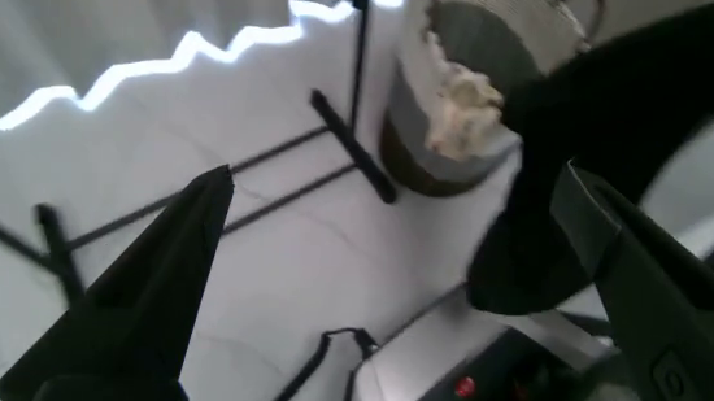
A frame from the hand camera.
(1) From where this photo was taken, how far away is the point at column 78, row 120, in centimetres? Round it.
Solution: Around 110 cm.
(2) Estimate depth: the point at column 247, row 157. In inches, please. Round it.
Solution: Looks like 44 in.
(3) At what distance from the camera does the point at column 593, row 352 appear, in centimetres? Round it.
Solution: 69 cm or so.
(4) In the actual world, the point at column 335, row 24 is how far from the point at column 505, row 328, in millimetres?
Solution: About 1134 mm, straight-line.
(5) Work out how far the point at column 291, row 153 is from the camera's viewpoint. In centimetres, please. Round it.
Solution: 114 cm.
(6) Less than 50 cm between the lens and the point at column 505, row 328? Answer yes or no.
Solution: No
